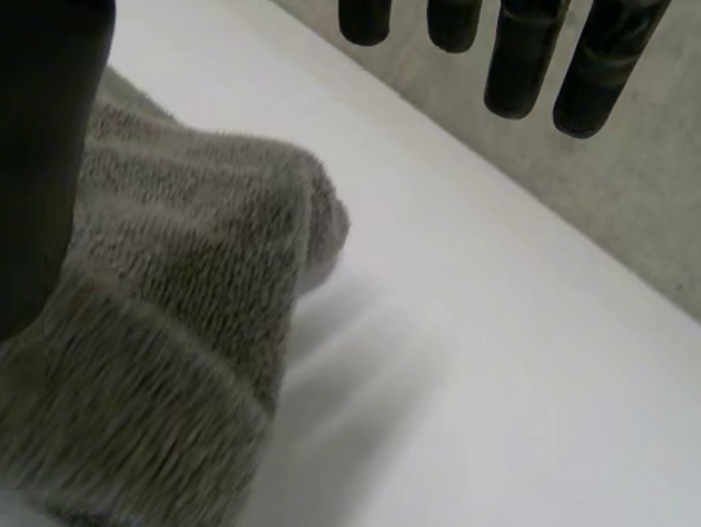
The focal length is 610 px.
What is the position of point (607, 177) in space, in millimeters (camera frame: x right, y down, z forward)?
(274, -91, 651)

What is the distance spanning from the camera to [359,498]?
0.744 feet

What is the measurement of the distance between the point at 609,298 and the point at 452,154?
8.50 inches

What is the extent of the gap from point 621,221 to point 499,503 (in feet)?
1.56

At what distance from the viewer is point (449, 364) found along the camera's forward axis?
1.036ft

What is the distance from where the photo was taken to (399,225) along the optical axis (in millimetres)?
419

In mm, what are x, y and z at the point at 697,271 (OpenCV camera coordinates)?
(360, 9, 636)

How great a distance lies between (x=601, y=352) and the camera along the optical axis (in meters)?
0.43

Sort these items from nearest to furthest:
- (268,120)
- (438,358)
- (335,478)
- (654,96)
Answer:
(335,478) → (438,358) → (268,120) → (654,96)

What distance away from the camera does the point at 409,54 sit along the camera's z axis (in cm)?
71.3

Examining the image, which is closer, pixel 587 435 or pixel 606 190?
pixel 587 435

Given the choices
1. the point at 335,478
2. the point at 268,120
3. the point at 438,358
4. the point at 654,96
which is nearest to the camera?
the point at 335,478

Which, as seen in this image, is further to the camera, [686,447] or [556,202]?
[556,202]

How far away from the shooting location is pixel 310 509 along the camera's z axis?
0.21 m

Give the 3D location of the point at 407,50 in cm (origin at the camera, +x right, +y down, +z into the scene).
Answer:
(6.7, -25.0, 71.3)

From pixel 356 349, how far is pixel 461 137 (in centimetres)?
47.8

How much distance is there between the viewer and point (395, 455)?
251 millimetres

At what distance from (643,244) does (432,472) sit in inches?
19.53

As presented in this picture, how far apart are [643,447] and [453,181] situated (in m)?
0.29

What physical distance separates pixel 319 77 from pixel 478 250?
0.26 metres

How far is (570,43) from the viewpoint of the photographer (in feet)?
2.08

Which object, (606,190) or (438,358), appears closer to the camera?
(438,358)

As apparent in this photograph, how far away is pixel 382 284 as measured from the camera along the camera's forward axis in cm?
34.4
